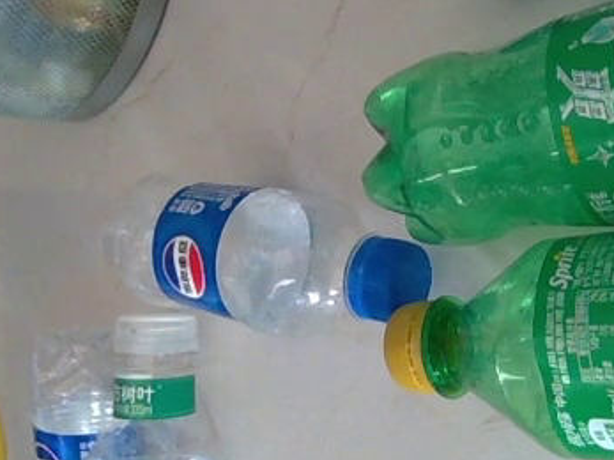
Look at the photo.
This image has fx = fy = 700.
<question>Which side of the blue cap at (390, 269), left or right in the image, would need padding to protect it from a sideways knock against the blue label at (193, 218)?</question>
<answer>left</answer>
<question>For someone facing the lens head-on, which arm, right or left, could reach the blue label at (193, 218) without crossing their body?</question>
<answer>right</answer>
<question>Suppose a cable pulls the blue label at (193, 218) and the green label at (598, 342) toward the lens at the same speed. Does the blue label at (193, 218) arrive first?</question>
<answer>no</answer>
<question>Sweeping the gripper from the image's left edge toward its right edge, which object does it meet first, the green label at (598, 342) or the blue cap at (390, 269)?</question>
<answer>the blue cap</answer>
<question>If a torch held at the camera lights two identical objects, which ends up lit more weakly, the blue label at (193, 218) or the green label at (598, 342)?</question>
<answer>the blue label</answer>
